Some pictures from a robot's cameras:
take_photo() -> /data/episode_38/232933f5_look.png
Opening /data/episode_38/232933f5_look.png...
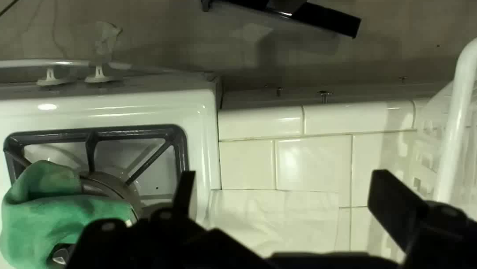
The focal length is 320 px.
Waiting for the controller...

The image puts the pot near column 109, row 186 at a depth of 393 millimeters.
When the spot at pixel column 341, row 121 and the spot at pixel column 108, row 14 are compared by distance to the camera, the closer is the spot at pixel column 341, row 121.
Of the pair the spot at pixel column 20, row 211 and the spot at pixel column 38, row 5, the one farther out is the spot at pixel column 38, row 5.
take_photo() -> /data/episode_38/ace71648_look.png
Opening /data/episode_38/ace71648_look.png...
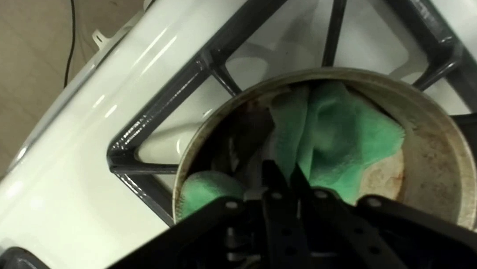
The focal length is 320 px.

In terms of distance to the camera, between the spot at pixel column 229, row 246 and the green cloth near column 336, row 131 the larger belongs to the green cloth near column 336, row 131.
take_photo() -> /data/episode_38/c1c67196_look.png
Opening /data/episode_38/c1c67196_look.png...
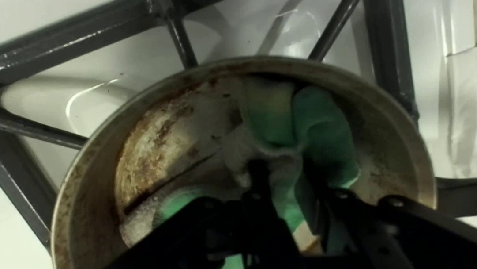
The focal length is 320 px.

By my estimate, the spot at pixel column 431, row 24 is 212 millimeters from the camera.
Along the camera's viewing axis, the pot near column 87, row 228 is 135 millimeters out.
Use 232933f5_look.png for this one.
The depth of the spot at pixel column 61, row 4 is 1341 millimeters.
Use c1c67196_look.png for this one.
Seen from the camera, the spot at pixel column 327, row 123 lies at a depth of 145 millimeters.
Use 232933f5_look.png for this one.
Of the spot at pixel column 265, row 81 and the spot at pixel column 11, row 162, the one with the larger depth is the spot at pixel column 265, row 81.
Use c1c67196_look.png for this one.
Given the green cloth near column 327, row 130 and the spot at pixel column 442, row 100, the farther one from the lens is the spot at pixel column 442, row 100.
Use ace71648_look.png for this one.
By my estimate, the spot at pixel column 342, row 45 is 264 millimeters from the camera.
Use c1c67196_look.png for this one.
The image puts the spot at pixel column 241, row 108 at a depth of 153 millimeters.
